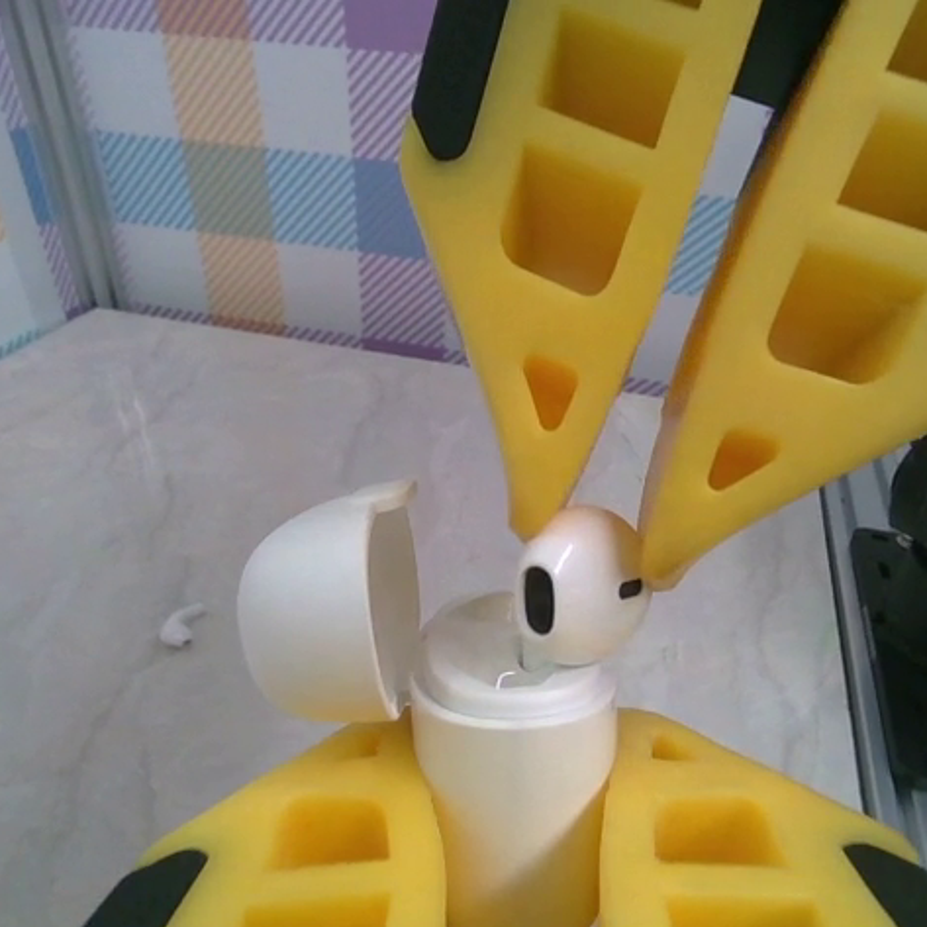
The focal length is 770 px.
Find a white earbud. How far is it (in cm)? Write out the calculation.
Pixel: (573, 598)
Endpoints: (582, 506), (582, 665)
Size in the image = 665 - 506 = 159 px
Physical size ~ 1.5 cm
Distance from the camera = focal length * physical size / size in the image = 770 * 1.5 / 159 = 7.3 cm
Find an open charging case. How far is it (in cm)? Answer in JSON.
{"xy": [512, 812], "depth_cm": 6.9}
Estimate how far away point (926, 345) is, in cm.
6.3
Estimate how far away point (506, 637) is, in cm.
7.6
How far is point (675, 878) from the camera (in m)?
0.06
